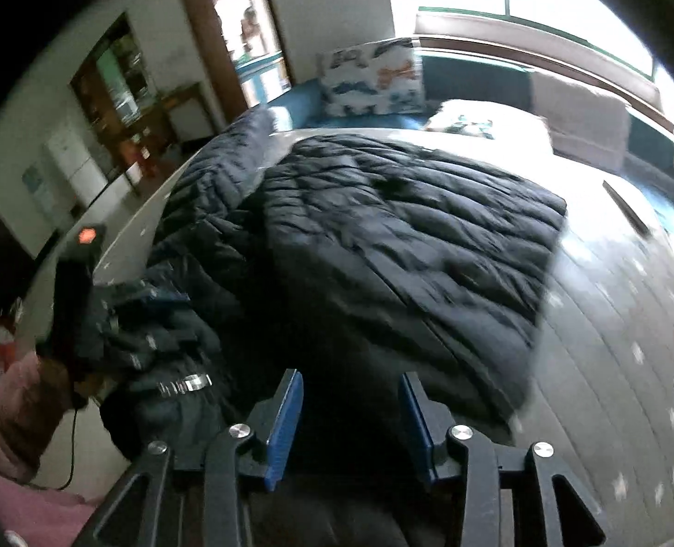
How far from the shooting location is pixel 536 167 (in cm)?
39.2

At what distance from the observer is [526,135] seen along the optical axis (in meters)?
1.020

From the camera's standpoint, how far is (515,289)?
0.786 feet

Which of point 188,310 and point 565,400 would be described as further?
point 188,310

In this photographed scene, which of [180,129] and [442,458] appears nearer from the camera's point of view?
[442,458]

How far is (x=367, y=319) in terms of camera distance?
0.217 m

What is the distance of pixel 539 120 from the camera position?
3.537 ft

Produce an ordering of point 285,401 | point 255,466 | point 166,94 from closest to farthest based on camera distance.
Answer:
point 255,466 → point 285,401 → point 166,94

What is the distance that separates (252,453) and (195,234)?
314 millimetres

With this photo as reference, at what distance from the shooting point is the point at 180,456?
6.4 cm

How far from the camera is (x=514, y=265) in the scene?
25.8 centimetres

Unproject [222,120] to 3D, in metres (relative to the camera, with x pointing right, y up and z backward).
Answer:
(-1.202, 1.632, -2.471)

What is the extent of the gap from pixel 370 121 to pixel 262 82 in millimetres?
2289

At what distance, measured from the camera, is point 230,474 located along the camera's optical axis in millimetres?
56

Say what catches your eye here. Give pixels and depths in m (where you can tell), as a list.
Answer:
- pink sleeve (20, 408)
- butterfly pillow (371, 80): 1.509 m

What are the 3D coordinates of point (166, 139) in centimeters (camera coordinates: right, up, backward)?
(-205.9, 167.7, -267.8)

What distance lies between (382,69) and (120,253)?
176.4 cm

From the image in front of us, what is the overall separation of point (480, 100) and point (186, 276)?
1854 mm
